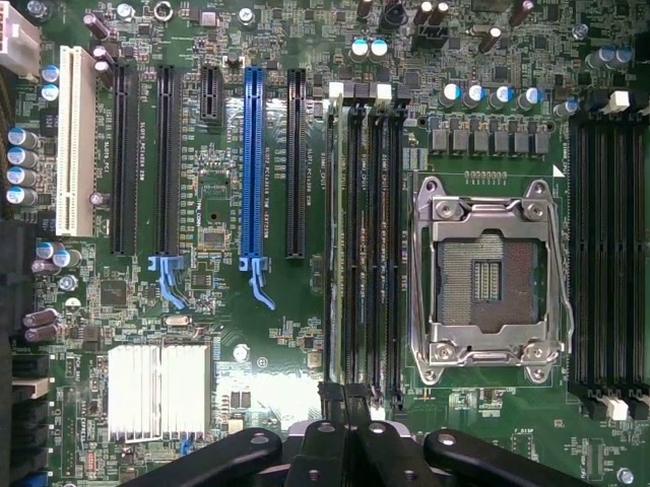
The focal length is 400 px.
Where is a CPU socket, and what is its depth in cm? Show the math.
Position in the image: (489, 291)
Endpoints: (490, 198), (491, 366)
Span in the image = √((491 − 490)² + (366 − 198)²) = 168 px
Physical span ≈ 8.3 cm
Depth = focal length × physical span ÷ span in the image = 400 × 8.3 ÷ 168 = 19.8 cm
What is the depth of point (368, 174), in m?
0.197
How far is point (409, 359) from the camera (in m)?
0.197
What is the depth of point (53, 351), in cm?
18.9
